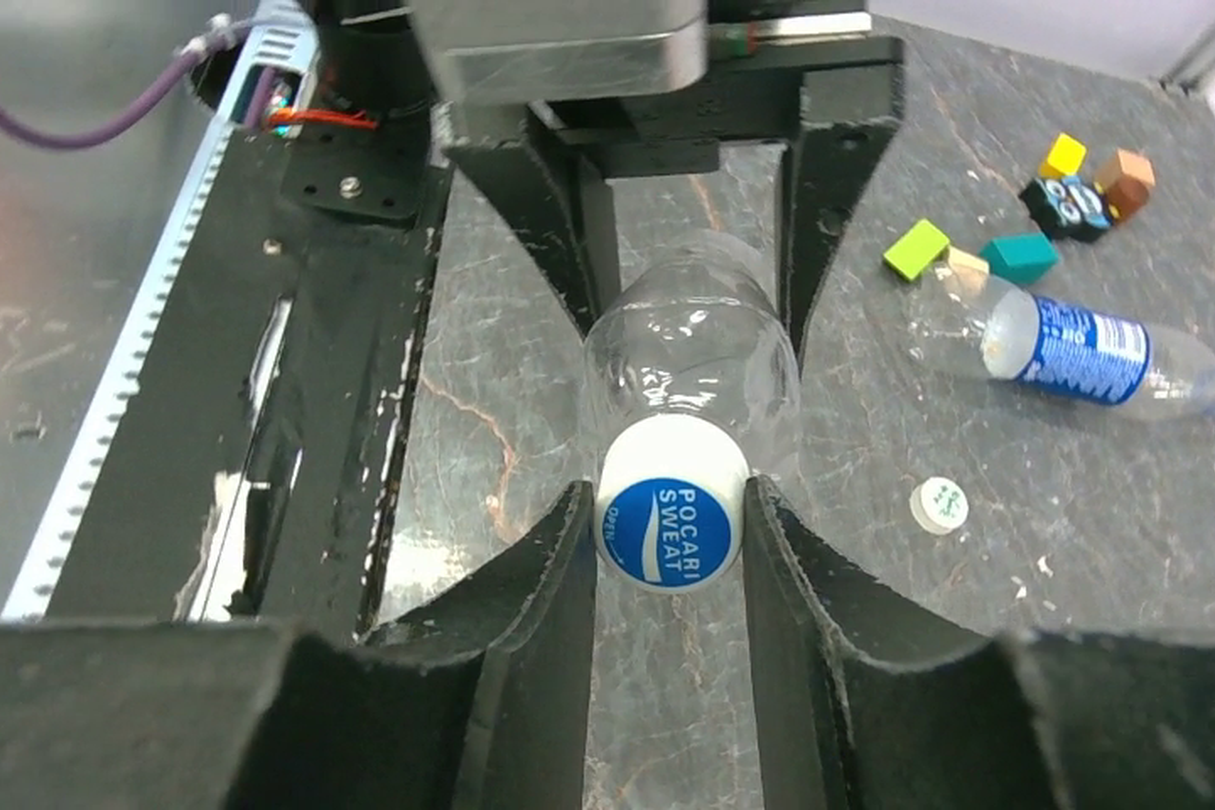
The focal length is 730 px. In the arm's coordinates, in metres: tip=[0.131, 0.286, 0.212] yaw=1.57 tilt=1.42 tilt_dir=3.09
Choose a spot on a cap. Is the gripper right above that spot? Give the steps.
Cap: pixel (672, 512)
Where the gripper would land: (672, 489)
Offset right in the image ≈ -0.007 m
Offset up in the image ≈ -0.015 m
Image right, in the arm's axes = (cos(yaw), sin(yaw)) = (cos(1.57), sin(1.57)) = (0.001, 1.000)
Image up, in the arm's axes = (-sin(yaw), cos(yaw)) = (-1.000, 0.001)
Move = offset right × image right + offset up × image up = -0.007 × (0.001, 1.000) + (-0.015) × (-1.000, 0.001) = (0.015, -0.007) m
Target = tip + move = (0.131, 0.286) + (0.015, -0.007) = (0.146, 0.279) m
Distance to move = √(0.015² + (-0.007)²) = 0.017 m
Lined up (within 0.02 m)? 0.017 < 0.02, so yes
